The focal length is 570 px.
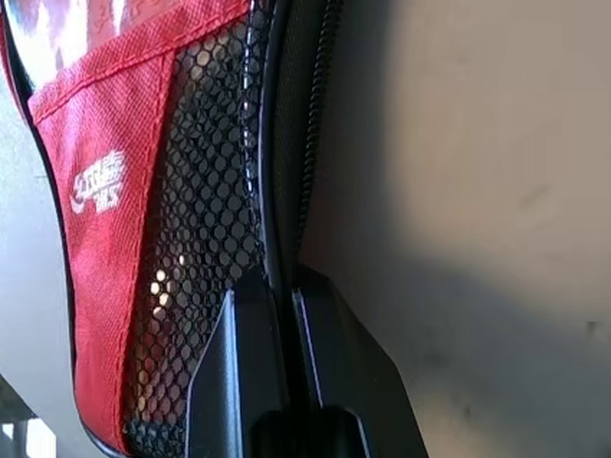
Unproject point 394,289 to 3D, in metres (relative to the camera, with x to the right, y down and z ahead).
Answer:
(0.022, 0.015, 0.144)

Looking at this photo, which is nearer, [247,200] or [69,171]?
[247,200]

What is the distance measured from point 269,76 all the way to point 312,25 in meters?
0.02

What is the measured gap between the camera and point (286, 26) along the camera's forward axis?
0.12 m

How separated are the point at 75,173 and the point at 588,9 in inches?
6.26

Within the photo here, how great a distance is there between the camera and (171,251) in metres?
0.15

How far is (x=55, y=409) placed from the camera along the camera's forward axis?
279 mm

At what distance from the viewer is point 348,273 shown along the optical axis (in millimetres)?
152

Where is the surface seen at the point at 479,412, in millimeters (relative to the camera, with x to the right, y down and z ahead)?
(41, 43, 132)

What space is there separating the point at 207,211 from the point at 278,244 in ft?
0.10

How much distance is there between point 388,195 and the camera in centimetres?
14.2

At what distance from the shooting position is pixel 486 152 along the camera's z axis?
0.12 metres

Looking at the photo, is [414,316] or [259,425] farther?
[414,316]

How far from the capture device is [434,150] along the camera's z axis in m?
0.13

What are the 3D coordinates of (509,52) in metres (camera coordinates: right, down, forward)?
(0.042, -0.036, 0.120)

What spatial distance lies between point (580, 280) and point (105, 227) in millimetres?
135

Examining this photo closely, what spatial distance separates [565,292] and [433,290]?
3.0cm

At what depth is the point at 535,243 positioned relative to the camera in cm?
12.0

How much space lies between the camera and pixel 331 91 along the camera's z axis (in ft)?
0.50

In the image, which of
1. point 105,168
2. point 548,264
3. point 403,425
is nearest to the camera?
point 403,425

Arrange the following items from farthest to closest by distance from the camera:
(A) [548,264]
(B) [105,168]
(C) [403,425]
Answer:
(B) [105,168] > (A) [548,264] > (C) [403,425]

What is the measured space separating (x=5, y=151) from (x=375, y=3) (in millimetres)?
237
